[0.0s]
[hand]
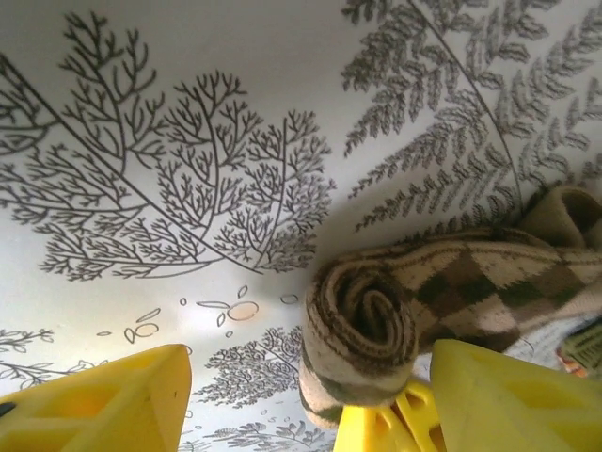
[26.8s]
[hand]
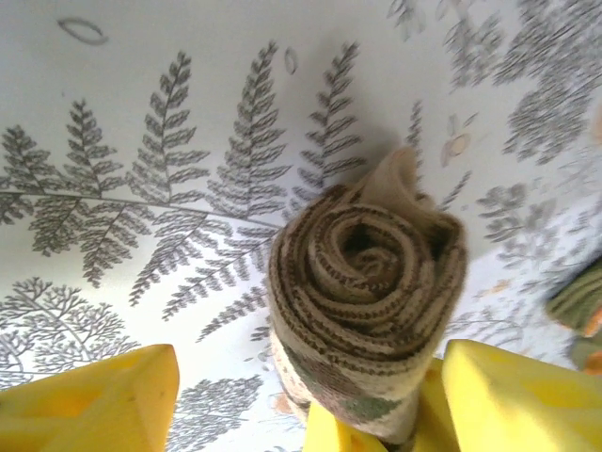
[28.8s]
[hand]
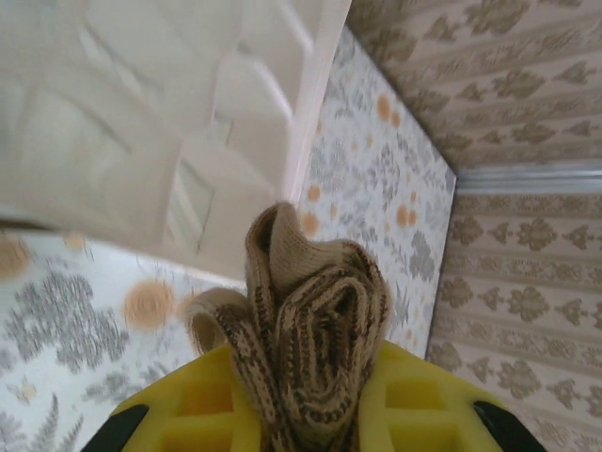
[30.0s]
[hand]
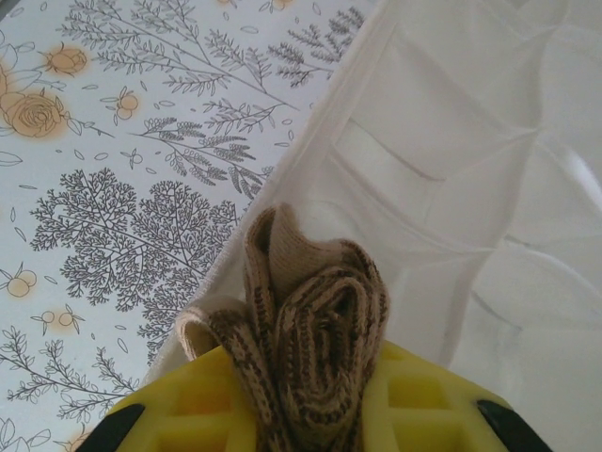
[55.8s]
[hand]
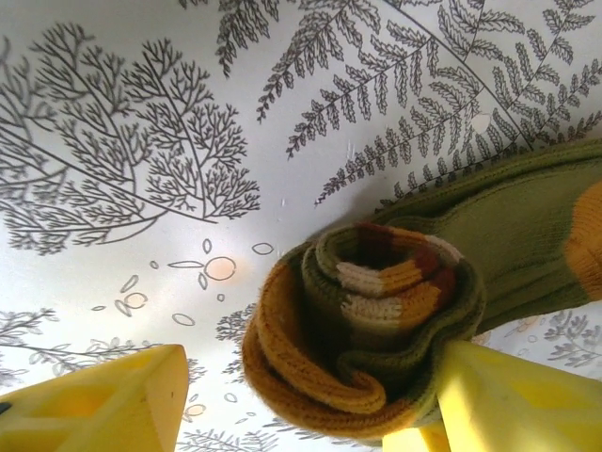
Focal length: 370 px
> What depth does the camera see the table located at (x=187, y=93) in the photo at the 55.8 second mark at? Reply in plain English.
The camera is 3.1 inches from the table located at (x=187, y=93) in the photo at the 55.8 second mark.
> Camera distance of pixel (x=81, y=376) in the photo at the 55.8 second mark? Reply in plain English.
I'd say 2.9 inches.
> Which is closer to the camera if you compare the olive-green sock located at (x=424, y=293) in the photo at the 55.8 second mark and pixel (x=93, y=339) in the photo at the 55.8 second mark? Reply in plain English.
The olive-green sock located at (x=424, y=293) in the photo at the 55.8 second mark is nearer.
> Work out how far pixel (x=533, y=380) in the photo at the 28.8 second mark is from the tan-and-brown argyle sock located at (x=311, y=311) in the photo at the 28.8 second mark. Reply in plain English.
About 29.4 inches, straight-line.
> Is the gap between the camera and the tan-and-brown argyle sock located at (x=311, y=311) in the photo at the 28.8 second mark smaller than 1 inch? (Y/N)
N
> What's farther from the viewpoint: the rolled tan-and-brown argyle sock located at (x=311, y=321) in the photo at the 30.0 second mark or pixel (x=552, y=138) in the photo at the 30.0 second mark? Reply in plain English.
Pixel (x=552, y=138) in the photo at the 30.0 second mark is more distant.
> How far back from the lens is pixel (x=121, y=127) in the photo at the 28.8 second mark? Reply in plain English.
It's 7.9 inches away.
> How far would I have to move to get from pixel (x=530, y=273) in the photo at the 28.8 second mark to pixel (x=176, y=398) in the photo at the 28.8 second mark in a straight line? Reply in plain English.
They're about 31.3 inches apart.
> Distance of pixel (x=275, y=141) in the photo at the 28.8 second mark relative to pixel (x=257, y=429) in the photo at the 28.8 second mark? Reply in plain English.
My estimate is 8.8 inches.
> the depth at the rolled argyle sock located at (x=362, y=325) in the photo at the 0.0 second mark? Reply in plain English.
Roughly 3.6 inches from the viewpoint.
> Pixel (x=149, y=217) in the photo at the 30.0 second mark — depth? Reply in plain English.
8.4 inches, roughly.
